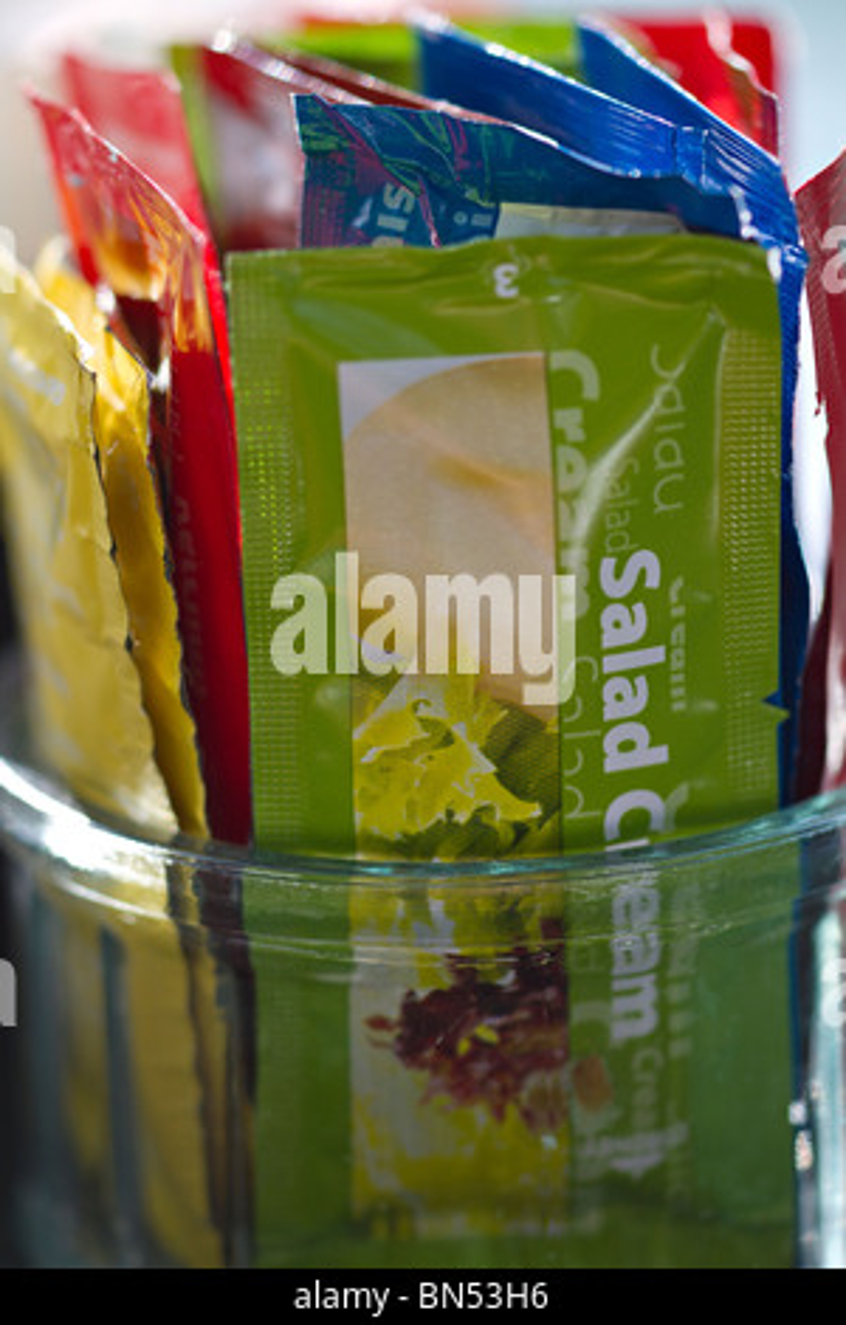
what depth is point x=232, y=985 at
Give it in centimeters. 25.3 cm.
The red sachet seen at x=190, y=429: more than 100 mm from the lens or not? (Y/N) Y.
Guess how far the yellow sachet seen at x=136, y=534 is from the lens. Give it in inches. 9.5 in.
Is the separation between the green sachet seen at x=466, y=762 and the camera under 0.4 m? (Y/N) Y.
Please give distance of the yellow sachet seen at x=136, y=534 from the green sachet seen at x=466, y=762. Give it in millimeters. 41 mm.
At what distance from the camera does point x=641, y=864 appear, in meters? 0.237 m.
